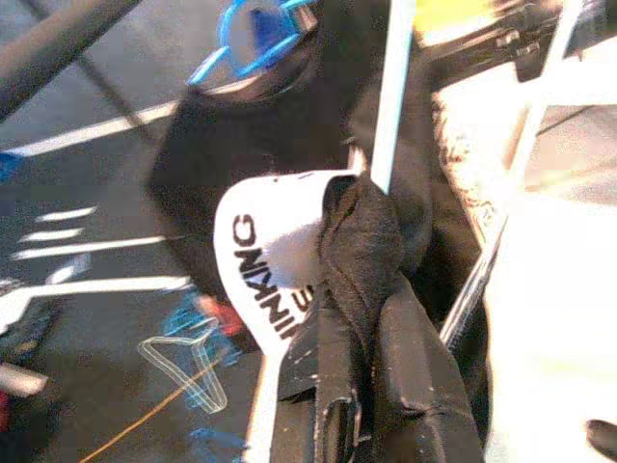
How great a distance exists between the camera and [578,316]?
86.0cm

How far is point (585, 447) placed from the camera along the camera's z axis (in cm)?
74.7

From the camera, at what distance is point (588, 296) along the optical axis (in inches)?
34.42

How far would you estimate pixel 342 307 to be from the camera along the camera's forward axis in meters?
0.072

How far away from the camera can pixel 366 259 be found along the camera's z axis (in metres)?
0.081
